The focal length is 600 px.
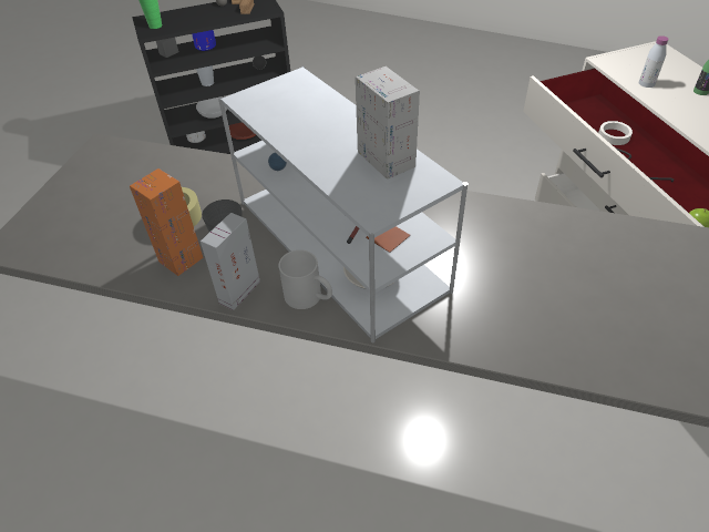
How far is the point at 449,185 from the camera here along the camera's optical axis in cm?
103.4

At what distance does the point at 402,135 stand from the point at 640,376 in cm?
61.2

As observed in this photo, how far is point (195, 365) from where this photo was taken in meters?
2.04

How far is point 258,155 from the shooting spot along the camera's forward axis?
52.68 inches

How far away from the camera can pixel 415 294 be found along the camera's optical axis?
123.0cm

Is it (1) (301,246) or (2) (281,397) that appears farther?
(2) (281,397)

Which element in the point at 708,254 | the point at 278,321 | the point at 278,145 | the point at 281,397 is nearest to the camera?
the point at 278,145

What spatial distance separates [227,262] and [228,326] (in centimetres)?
104.2

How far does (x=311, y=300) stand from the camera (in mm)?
1217

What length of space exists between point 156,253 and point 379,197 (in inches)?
21.87

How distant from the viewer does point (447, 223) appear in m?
1.39

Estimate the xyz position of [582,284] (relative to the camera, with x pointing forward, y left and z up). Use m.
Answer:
(1.248, -0.471, -0.038)

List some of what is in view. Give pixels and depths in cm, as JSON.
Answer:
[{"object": "tile", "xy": [391, 238], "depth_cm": 114.3}, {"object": "mug", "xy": [305, 286], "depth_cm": 117.8}, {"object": "box", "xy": [230, 261], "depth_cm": 115.4}]

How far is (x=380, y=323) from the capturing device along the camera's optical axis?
1182mm

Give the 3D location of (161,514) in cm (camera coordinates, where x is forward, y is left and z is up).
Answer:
(169.5, 54.3, -69.9)

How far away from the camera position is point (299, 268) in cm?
124.5

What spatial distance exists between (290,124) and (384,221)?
331 mm

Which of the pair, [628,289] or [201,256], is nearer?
[628,289]
